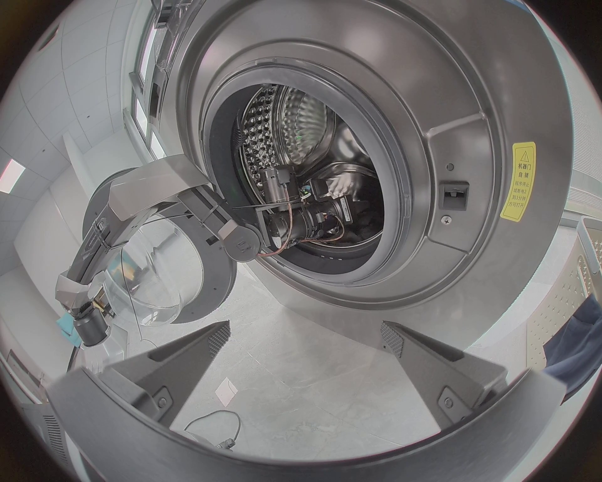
Of pixel x=288, y=357 and pixel x=228, y=276, the shallower in depth is pixel x=228, y=276.
In camera coordinates, pixel x=428, y=278 has a depth of 14.3 cm.
Looking through the camera, pixel x=342, y=157 is about 39.6 cm away.
